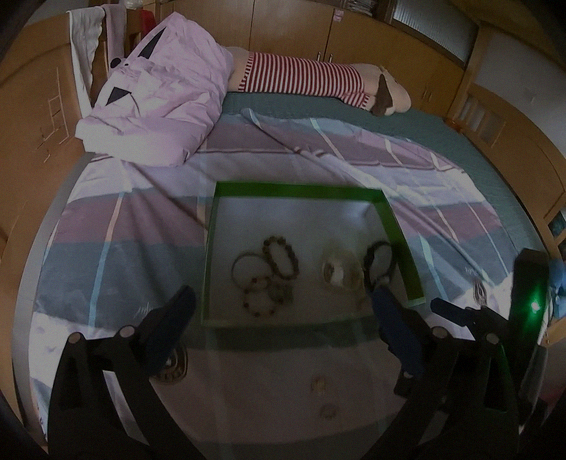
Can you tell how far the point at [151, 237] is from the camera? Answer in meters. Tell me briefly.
The point at [151, 237] sits about 0.309 meters away.
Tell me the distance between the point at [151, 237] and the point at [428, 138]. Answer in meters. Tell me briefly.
The distance is about 1.086 meters.
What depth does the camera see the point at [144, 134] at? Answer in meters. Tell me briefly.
It's 0.352 meters away.
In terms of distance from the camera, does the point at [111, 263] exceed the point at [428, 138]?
no
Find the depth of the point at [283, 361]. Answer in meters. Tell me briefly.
It's about 0.235 meters away.
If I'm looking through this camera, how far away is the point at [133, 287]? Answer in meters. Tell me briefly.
The depth is 0.256 meters.
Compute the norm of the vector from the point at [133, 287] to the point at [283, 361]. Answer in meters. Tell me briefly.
Straight line: 0.235 meters.
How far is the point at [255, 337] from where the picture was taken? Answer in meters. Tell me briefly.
Depth: 0.249 meters.
